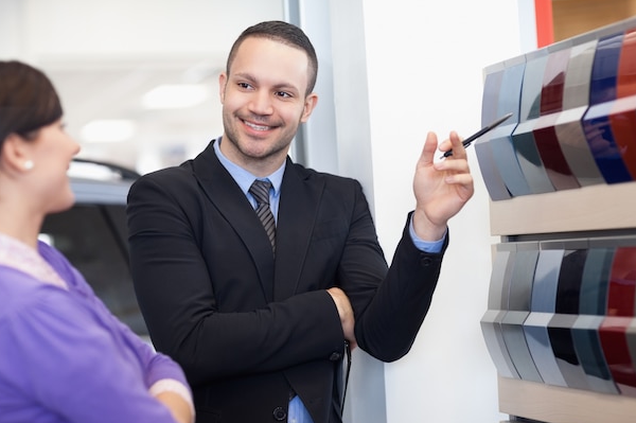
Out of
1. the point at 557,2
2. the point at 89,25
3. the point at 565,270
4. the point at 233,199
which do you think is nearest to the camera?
the point at 565,270

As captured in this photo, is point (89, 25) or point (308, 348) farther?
point (89, 25)

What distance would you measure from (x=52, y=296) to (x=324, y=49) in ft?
5.36

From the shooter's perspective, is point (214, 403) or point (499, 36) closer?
point (214, 403)

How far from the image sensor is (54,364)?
1.04 metres

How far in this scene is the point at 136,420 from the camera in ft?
3.51

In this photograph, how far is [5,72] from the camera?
114 centimetres

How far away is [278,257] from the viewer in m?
1.87

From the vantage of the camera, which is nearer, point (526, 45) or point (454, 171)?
point (454, 171)

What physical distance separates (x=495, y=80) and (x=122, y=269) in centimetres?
171

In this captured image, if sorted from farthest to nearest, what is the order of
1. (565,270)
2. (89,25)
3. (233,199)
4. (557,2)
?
(89,25) → (557,2) → (233,199) → (565,270)

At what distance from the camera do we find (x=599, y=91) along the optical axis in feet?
4.93

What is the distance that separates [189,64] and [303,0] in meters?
0.59

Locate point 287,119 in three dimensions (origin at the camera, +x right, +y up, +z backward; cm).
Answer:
(-7, 20, -197)

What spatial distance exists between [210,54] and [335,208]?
46.7 inches

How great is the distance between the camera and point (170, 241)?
1775 millimetres

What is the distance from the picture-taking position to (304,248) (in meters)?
1.91

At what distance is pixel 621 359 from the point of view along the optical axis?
1.46 metres

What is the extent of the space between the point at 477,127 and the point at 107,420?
4.32 feet

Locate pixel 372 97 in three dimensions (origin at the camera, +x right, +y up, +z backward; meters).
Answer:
(0.13, 0.28, -2.16)

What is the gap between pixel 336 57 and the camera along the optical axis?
235cm

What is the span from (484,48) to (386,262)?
0.58m

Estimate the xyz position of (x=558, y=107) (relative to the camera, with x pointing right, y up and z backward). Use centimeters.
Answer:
(43, 19, -159)
